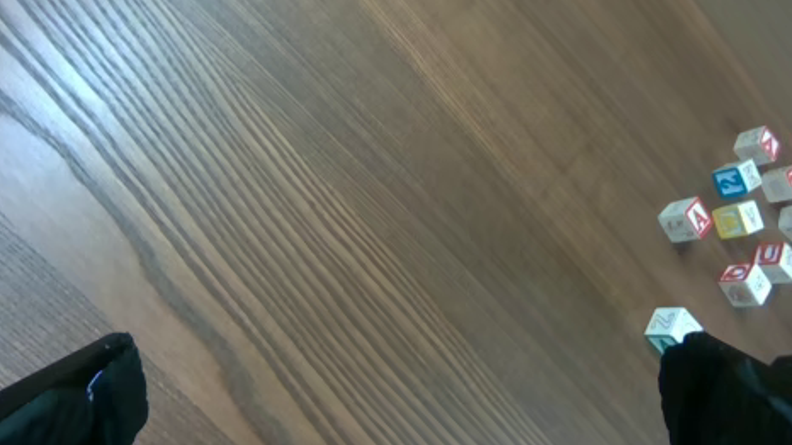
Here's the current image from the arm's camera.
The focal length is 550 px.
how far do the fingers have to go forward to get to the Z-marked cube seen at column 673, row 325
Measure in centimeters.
approximately 29.1 centimeters
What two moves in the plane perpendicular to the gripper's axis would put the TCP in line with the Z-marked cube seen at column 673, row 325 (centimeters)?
right: 22.2 centimeters, down: 25.5 centimeters
